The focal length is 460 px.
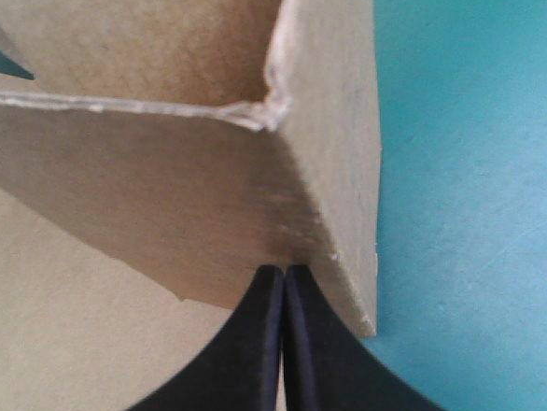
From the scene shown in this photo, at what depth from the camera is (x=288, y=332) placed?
0.098 metres

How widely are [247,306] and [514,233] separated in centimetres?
17.5

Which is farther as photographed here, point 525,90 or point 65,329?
point 65,329

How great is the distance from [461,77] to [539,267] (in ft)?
0.351

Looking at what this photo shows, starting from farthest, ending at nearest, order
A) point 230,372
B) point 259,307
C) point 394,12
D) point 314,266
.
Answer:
point 394,12, point 314,266, point 259,307, point 230,372

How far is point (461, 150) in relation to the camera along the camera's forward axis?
0.790ft

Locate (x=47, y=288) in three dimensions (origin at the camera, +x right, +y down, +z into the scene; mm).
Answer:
(-147, 53, 307)

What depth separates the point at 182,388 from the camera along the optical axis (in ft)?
0.227

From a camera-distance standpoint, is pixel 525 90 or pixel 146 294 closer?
pixel 525 90

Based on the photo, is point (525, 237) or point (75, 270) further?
point (75, 270)

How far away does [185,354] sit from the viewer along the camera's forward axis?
26.2cm

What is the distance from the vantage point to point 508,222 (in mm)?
225

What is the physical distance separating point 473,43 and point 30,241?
309mm

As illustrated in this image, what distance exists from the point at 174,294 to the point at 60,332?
83 millimetres

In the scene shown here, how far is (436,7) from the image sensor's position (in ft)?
0.874

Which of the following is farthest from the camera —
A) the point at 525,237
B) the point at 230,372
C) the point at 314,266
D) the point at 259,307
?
the point at 525,237

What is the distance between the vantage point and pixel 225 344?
8.3 centimetres

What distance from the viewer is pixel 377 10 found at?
10.96 inches

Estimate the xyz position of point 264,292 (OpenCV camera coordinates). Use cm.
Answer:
(-0.2, 1.9, 10.2)

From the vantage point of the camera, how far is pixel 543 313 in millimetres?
211

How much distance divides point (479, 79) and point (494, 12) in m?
0.042

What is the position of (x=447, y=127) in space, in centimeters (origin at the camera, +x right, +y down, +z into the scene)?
(9.4, -4.2, 24.6)

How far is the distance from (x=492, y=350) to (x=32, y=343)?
0.870 feet
